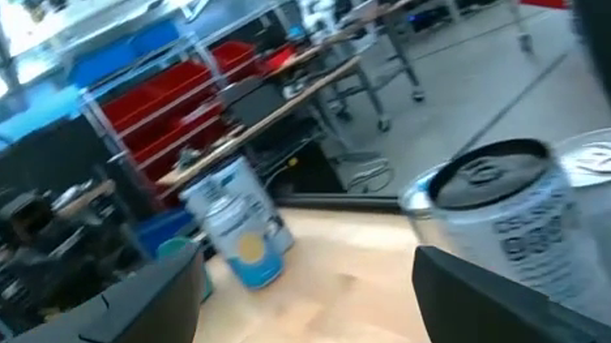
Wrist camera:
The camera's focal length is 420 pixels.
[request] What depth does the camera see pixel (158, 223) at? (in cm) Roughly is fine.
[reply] Close to 296 centimetres.
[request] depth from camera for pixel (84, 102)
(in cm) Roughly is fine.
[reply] Depth: 350 centimetres.
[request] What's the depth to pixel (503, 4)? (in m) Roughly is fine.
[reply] It's about 4.86 metres away.
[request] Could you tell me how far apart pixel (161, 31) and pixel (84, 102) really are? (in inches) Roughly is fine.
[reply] It's about 37 inches.
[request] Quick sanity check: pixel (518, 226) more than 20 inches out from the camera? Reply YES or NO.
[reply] NO
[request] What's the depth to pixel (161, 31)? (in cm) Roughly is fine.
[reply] Maybe 381 centimetres.
